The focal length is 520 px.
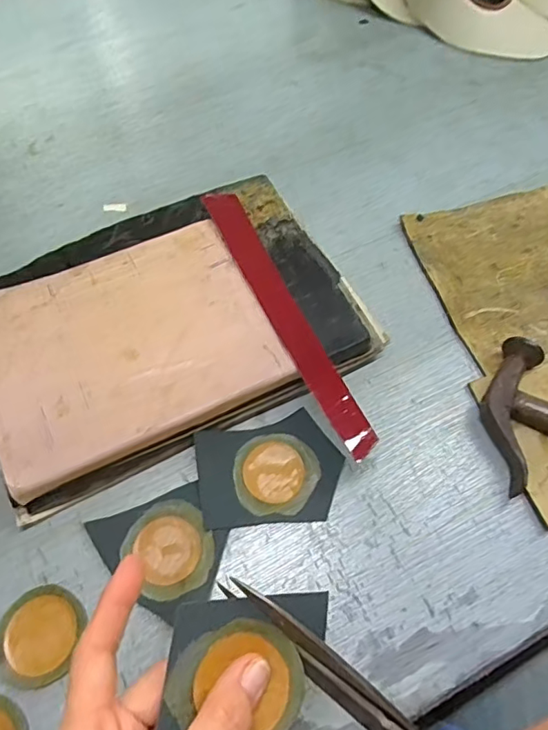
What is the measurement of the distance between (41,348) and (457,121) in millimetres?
507

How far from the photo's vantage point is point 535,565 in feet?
1.20

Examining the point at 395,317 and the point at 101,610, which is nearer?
the point at 101,610

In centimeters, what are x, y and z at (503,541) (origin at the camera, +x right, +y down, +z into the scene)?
(16.4, 12.6, 37.4)

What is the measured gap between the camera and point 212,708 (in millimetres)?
231

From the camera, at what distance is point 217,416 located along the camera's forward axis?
0.39 m

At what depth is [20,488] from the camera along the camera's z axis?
35.0 centimetres

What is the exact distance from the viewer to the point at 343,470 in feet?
1.30

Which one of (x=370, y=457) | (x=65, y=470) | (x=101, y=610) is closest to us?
(x=101, y=610)

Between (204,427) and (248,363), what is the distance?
0.190 feet

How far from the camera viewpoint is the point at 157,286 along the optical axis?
42.7 cm

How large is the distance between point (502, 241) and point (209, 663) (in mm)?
433

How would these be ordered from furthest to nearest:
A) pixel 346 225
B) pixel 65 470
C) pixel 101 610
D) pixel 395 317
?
pixel 346 225 > pixel 395 317 > pixel 65 470 > pixel 101 610

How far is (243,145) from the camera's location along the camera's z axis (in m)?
0.57

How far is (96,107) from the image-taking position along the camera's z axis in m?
0.59

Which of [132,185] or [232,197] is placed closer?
[232,197]

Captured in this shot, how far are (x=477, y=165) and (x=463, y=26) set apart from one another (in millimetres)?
240

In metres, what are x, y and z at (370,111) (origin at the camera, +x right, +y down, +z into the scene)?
(0.109, -0.285, 0.589)

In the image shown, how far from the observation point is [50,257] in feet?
1.47

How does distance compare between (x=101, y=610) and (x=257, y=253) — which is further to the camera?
(x=257, y=253)

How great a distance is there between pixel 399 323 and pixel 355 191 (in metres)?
0.17

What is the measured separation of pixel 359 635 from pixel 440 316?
0.867 ft

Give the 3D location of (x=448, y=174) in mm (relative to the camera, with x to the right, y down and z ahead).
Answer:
(182, -198, 547)
